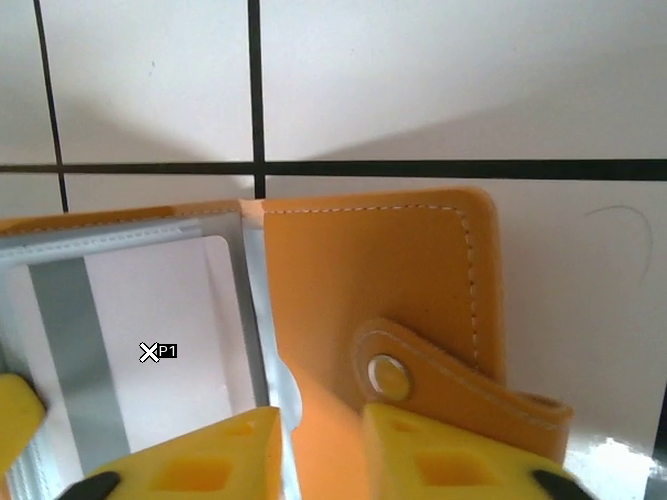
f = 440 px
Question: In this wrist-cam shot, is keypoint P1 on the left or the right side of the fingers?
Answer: left

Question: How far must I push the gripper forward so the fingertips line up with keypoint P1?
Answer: 1.0 inches

